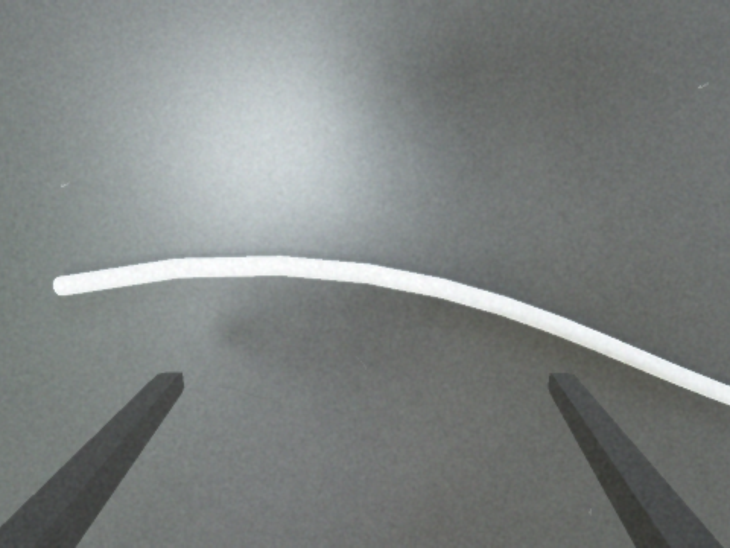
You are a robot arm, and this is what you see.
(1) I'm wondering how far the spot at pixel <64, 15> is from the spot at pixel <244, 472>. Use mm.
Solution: 134 millimeters
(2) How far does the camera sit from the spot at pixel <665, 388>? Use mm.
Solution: 145 millimeters
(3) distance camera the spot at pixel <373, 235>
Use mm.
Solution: 134 millimeters
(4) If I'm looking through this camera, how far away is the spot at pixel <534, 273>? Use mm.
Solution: 136 millimeters
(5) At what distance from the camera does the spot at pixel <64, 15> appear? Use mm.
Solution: 122 millimeters
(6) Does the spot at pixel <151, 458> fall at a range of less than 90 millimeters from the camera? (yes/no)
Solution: no
